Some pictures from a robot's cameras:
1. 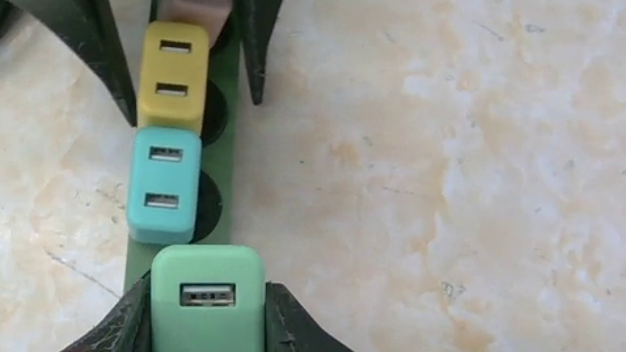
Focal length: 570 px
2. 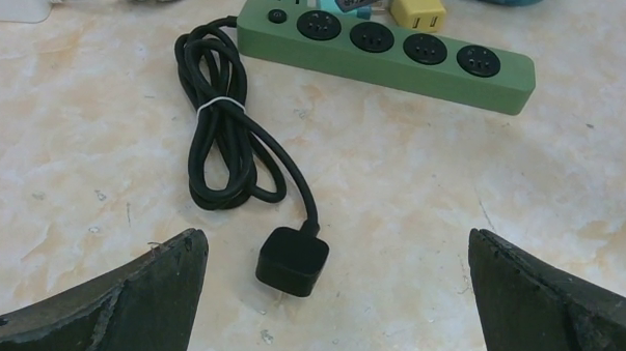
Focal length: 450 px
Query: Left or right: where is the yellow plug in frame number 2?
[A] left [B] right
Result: [B] right
